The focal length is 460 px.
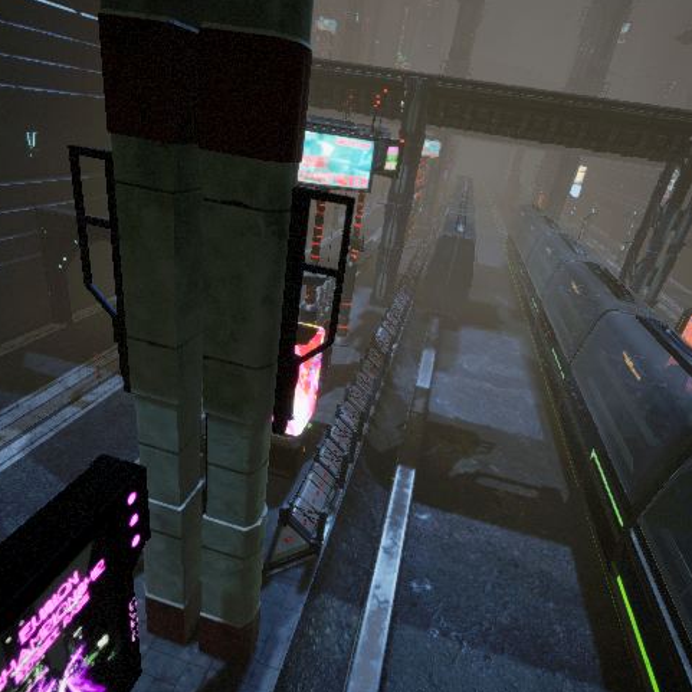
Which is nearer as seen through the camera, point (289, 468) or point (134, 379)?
point (134, 379)

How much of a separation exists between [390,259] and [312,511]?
1761 cm

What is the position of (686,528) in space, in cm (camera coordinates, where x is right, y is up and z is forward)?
(826, -444, 1107)

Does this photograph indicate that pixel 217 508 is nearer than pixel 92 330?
Yes

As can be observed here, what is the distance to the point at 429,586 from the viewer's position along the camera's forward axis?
482 inches

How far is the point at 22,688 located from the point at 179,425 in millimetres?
3411

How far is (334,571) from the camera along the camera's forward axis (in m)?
11.7

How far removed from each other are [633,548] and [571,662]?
123 inches

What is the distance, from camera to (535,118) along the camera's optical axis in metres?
21.9

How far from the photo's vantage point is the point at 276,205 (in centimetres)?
518

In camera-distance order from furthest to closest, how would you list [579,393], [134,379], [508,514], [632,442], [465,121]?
[465,121]
[579,393]
[508,514]
[632,442]
[134,379]

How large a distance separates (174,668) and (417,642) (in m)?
5.51

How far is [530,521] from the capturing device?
49.1 feet

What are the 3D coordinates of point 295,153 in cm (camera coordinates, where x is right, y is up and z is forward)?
(-55, 211, 509)

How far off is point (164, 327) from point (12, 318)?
54.3 feet

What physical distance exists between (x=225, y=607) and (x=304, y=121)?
796cm

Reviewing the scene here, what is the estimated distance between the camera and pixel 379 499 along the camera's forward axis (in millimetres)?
14691

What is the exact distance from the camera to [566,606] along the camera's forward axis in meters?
12.3

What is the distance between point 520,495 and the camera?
52.6ft

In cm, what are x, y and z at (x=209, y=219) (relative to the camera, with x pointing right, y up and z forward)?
(-157, 145, 532)

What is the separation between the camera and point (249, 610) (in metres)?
8.27

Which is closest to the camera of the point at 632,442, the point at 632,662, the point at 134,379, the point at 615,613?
the point at 134,379

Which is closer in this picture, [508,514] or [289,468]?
[289,468]
